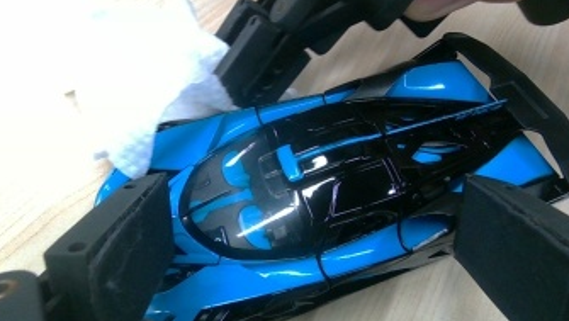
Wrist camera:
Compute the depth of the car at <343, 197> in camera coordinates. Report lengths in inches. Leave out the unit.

3.6

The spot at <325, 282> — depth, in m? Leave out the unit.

0.086

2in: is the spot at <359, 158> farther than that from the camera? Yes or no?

yes

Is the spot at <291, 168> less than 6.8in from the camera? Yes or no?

yes

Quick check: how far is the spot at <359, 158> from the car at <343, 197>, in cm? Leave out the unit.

1.1

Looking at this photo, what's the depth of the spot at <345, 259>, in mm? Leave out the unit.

88

